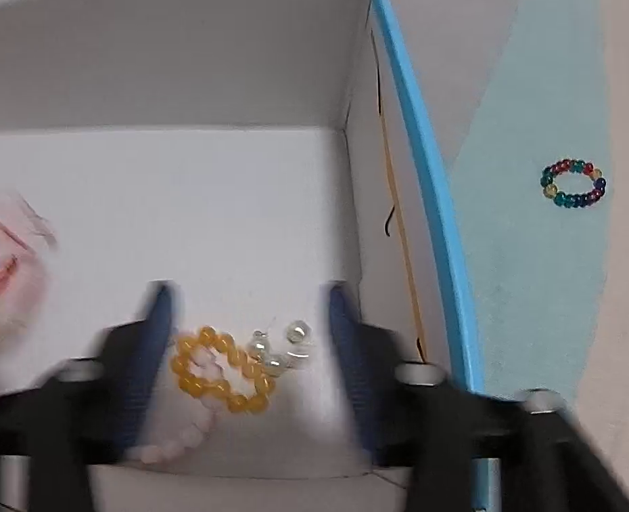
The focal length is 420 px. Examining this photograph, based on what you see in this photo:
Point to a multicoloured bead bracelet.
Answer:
(573, 183)

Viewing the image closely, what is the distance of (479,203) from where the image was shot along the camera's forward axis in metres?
0.274

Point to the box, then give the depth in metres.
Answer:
(143, 55), 0.210 metres

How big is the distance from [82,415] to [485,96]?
0.371 m

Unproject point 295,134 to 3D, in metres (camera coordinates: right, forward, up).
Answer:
(-0.012, 0.278, 0.083)

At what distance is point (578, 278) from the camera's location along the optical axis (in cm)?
25.7

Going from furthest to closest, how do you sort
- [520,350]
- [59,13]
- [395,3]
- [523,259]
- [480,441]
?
[395,3] → [523,259] → [520,350] → [59,13] → [480,441]

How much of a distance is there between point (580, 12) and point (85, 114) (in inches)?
27.28

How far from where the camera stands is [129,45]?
0.662 feet

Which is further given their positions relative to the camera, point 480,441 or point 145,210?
point 145,210

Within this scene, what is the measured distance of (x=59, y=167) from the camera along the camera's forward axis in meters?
0.248

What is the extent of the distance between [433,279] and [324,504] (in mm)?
140

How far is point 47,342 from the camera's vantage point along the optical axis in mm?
202

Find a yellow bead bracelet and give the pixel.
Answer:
[224,373]

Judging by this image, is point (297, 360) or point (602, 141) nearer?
point (297, 360)

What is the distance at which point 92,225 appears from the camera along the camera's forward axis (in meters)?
0.235

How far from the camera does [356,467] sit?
198 mm

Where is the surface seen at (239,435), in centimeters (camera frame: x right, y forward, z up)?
(-3.5, 19.8, -9.4)

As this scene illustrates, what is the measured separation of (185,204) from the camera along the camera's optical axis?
24.8 centimetres

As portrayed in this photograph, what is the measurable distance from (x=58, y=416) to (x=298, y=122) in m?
0.250
